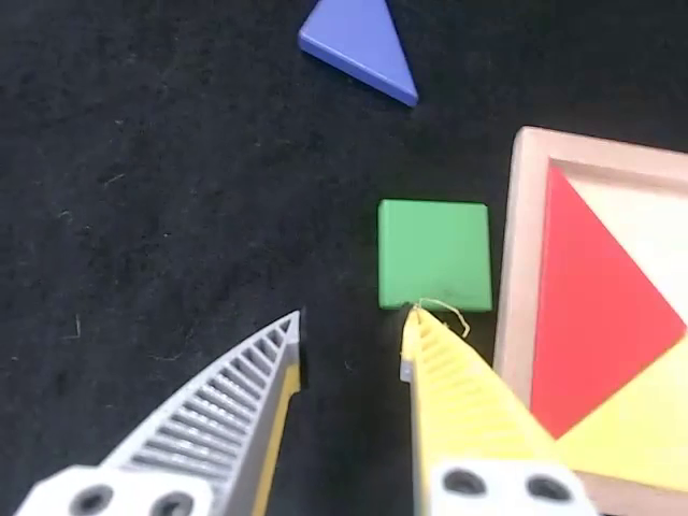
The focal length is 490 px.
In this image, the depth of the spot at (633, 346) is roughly 152 millimetres.
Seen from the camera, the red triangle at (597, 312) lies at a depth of 154 millimetres.
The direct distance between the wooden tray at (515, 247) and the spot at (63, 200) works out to 148 millimetres.
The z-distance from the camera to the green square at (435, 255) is 155 millimetres.
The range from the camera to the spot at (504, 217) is 168 millimetres.
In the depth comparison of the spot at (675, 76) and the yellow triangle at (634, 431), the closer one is the yellow triangle at (634, 431).
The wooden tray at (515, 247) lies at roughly 158 millimetres from the camera.
